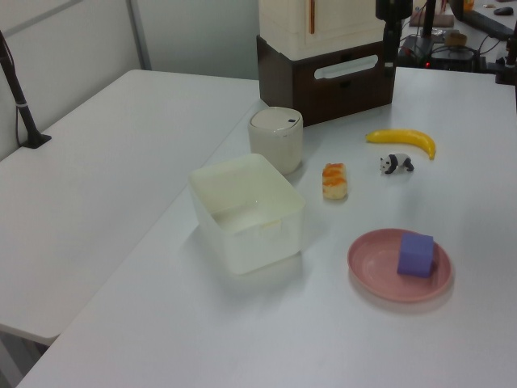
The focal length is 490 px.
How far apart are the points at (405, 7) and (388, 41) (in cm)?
7.3
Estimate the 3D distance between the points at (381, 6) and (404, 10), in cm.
4.6
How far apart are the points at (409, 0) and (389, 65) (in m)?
0.131
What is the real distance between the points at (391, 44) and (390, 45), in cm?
0.6
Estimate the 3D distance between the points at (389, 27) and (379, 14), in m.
0.033
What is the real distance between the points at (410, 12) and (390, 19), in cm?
4.4
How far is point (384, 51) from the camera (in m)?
1.009
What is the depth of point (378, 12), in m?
1.012
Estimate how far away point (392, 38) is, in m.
0.994
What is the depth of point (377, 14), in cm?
101.7
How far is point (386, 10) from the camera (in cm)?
99.4
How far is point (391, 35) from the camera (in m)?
0.991
